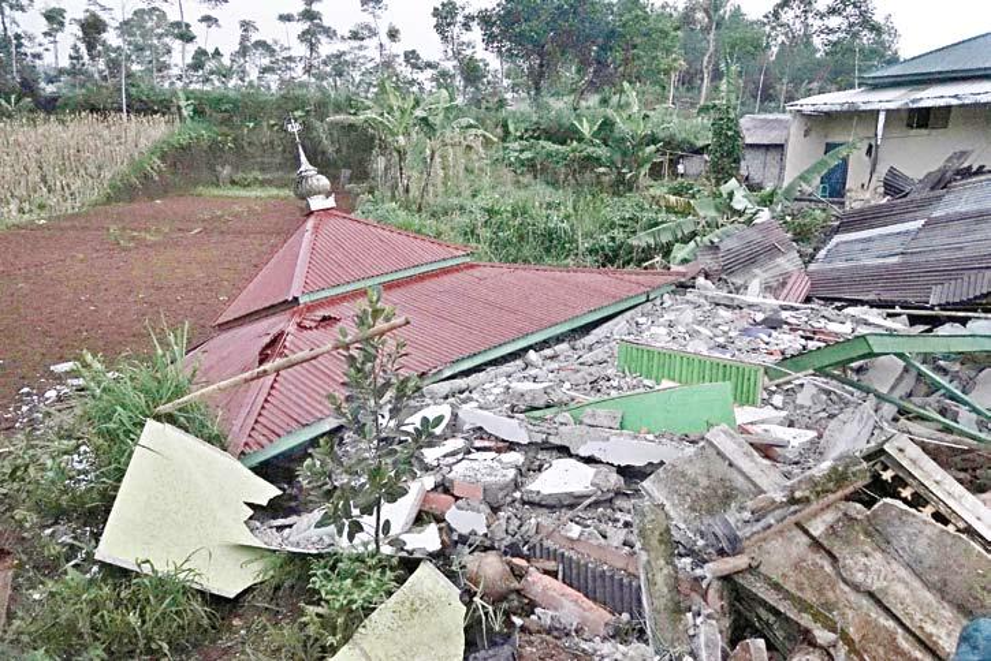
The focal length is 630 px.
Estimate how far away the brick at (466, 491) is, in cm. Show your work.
Endpoints: (450, 487), (483, 492)
Physical size ≈ 19.8 cm
Size in pixels = sqrt((483 - 450)^2 + (492 - 487)^2) = 33 px
Depth = focal length * physical size / size in pixels = 630 * 19.8 / 33 = 378.0 cm
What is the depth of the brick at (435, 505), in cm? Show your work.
Endpoints: (423, 495), (453, 505)
Physical size ≈ 18.3 cm
Size in pixels = sqrt((453 - 423)^2 + (505 - 495)^2) = 32 px
Depth = focal length * physical size / size in pixels = 630 * 18.3 / 32 = 360.3 cm
